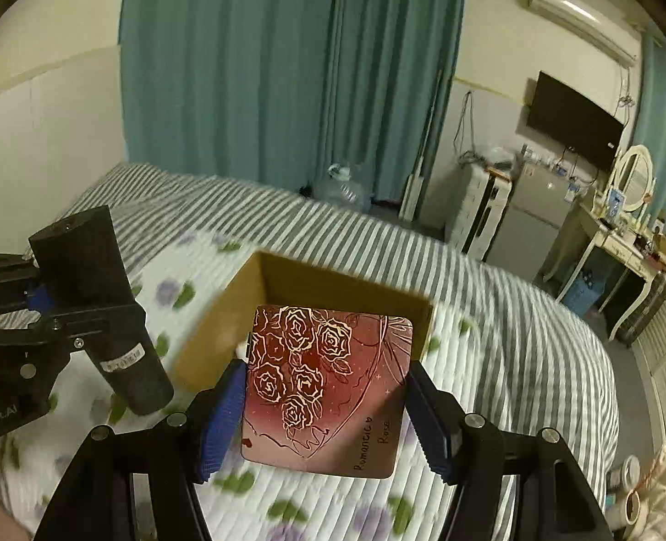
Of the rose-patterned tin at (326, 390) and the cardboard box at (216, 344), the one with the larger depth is the cardboard box.
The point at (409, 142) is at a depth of 1.92 metres.
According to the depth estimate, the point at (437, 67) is 1.52 metres from the camera.
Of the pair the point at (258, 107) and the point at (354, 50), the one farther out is the point at (354, 50).
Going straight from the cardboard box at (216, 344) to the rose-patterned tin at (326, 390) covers 0.24 metres.
